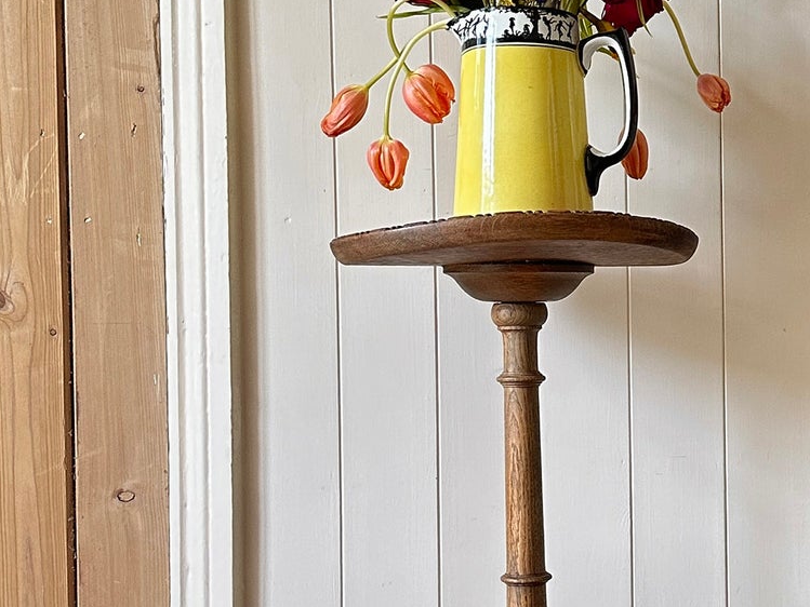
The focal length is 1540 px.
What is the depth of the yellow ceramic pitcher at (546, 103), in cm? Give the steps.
Endpoints: (545, 11), (545, 211)
Physical size ≈ 17.8 cm
Size in pixels = 211 − 11 = 200 px
Distance from the camera = focal length × physical size ÷ size in pixels = 1540 × 17.8 ÷ 200 = 137.1 cm
